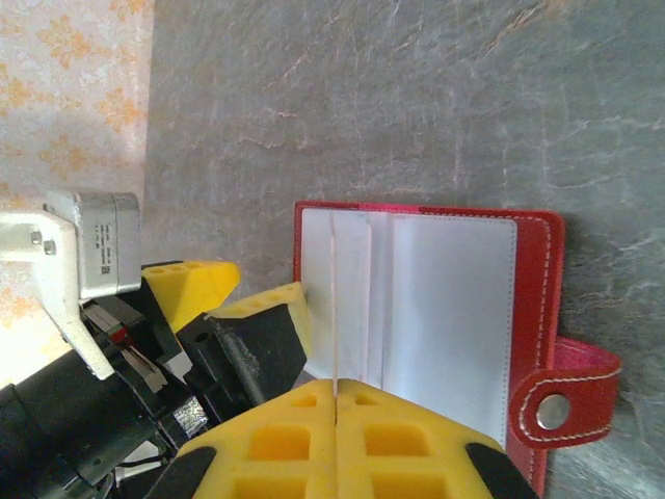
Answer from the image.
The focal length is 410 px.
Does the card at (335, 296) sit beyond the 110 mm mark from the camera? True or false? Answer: true
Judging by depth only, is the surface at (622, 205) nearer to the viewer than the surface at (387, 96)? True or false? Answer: true
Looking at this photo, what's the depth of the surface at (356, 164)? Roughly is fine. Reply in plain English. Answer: Looking through the camera, the surface at (356, 164) is about 214 mm away.
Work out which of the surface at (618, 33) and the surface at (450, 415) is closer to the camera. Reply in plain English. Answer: Between the surface at (618, 33) and the surface at (450, 415), the one closer to the camera is the surface at (618, 33).
